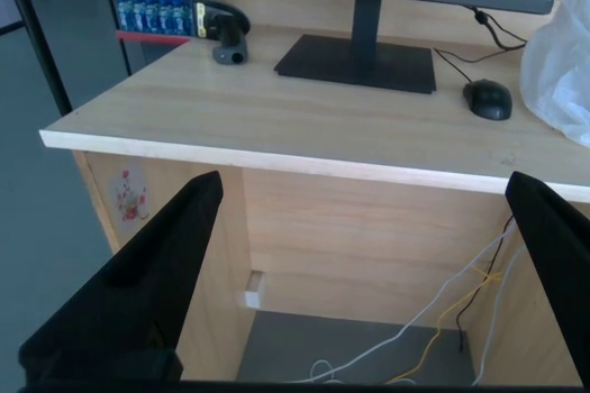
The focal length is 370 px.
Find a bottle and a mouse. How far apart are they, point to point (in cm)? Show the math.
Bottle: pixel (136, 10), depth ≈ 121.7 cm
Mouse: pixel (489, 97), depth ≈ 45.4 cm
Difference across the image ≈ 99.6 cm
Depth difference = 121.7 − 45.4 = 76.3 cm
Distance = √(difference across the image² + depth difference²) = √(99.6² + 76.3²) = 125.5 cm
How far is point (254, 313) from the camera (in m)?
1.232
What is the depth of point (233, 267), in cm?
95.9
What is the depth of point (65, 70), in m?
2.177
